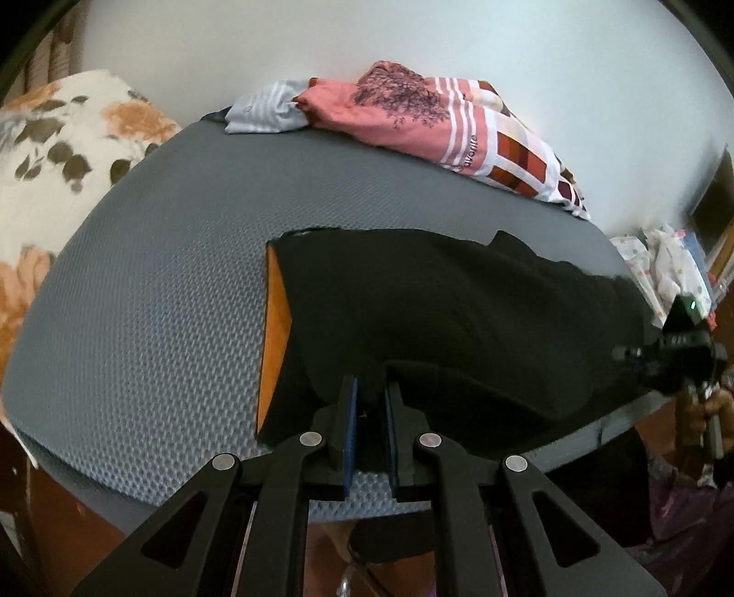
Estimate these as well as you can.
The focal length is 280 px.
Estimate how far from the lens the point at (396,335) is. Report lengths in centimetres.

Estimated at 16.6 cm.

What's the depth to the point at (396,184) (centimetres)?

Its depth is about 35.8 cm.

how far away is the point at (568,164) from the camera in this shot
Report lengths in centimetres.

The point at (568,164) sits about 59.7 cm away.

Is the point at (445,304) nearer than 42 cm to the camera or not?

Yes

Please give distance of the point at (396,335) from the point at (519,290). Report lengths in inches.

It comes to 4.8 in.

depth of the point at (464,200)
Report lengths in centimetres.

39.0 cm from the camera.

